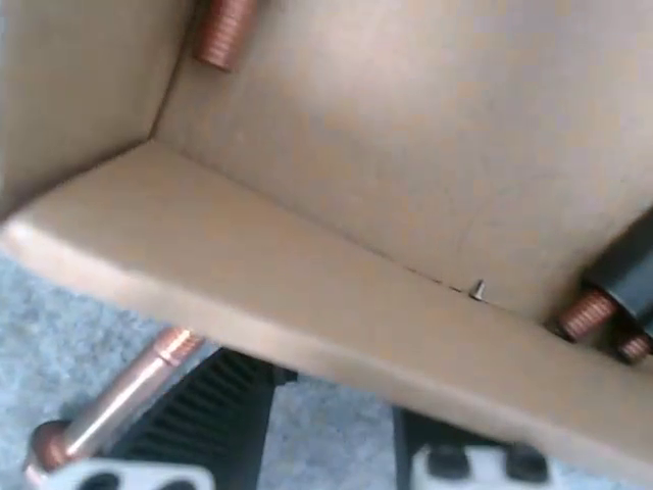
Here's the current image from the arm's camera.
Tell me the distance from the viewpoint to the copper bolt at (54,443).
approx. 4.3 in
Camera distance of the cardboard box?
approx. 4.4 in
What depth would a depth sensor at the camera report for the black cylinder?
approx. 4.5 in
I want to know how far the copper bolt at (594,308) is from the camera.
approx. 4.7 in
